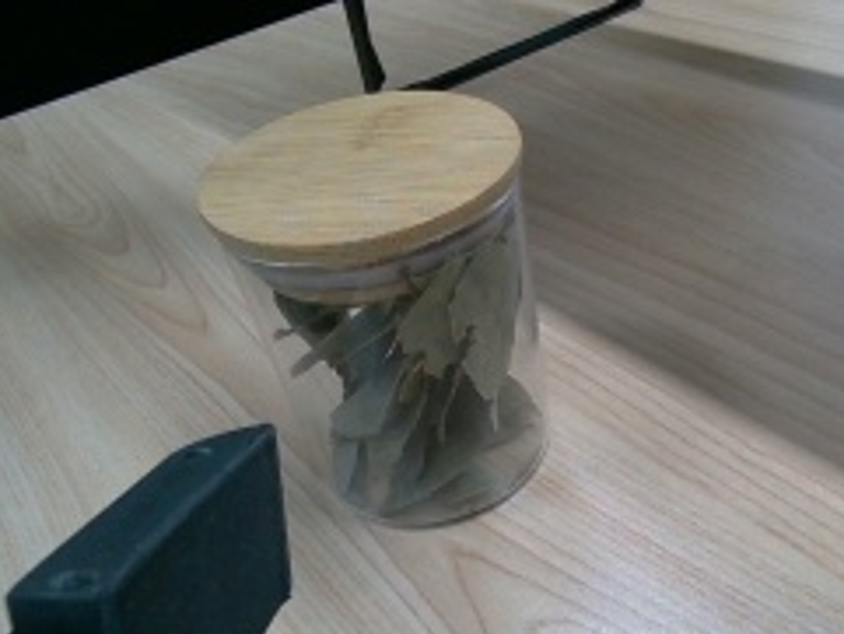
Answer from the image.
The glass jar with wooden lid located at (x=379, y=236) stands 8.5 cm high.
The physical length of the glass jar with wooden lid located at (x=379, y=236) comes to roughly 10.0 cm.
